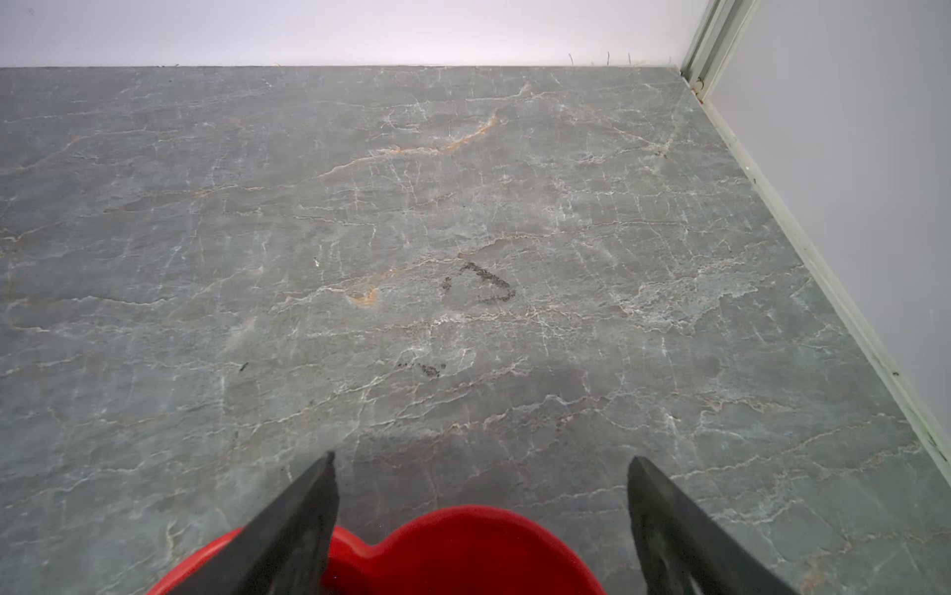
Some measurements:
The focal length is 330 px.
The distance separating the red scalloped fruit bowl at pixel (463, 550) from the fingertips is 3.5 cm.
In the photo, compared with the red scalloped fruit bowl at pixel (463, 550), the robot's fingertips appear higher.
